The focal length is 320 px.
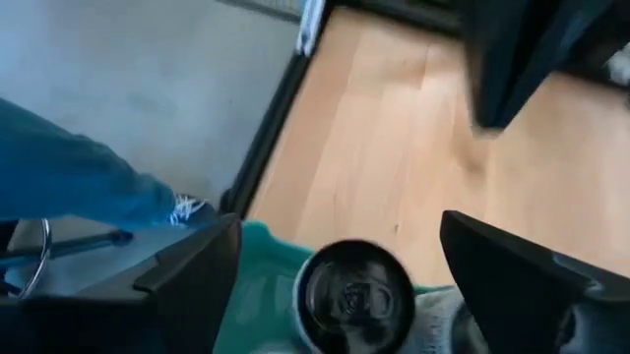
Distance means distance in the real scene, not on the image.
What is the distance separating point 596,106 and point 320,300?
0.505 m

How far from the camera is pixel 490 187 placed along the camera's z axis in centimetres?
36.1

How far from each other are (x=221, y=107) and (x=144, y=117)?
309 millimetres

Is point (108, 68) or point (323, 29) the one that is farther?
point (108, 68)

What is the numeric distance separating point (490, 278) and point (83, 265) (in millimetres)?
1254

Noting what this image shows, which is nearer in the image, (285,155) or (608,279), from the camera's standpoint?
(608,279)

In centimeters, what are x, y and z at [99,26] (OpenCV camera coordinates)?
(-98.7, -69.3, 145.2)

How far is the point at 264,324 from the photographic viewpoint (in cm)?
27.2

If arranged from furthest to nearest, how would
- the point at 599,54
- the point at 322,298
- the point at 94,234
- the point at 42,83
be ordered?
the point at 42,83 → the point at 94,234 → the point at 599,54 → the point at 322,298

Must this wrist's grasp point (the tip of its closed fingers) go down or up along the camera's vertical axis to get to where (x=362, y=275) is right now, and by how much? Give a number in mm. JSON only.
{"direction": "down", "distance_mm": 29}

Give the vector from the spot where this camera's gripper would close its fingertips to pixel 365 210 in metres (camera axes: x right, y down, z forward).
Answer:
(0.044, 0.018, 0.223)

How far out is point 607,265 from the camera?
0.338 m

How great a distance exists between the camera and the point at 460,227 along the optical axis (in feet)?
0.311

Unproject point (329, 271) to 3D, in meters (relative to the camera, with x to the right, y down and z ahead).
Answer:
(0.007, 0.046, 0.152)

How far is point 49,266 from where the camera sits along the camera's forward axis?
1.002 meters

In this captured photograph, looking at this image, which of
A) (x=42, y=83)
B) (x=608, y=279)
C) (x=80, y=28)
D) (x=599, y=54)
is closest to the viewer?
(x=608, y=279)

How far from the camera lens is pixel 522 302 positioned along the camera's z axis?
7.1 cm

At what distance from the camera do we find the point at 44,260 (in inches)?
38.25

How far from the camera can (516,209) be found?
35.3 centimetres

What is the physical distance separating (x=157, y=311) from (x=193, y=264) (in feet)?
0.046

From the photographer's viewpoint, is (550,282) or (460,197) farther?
(460,197)

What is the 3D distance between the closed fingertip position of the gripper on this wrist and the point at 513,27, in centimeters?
9.1

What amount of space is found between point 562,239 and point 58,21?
197.6 centimetres

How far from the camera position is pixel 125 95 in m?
1.308

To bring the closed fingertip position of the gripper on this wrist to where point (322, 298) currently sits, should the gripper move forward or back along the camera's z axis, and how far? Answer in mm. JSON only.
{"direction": "forward", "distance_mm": 39}

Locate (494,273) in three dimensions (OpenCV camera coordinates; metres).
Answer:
(0.046, 0.025, 0.080)

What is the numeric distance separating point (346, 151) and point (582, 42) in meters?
0.365
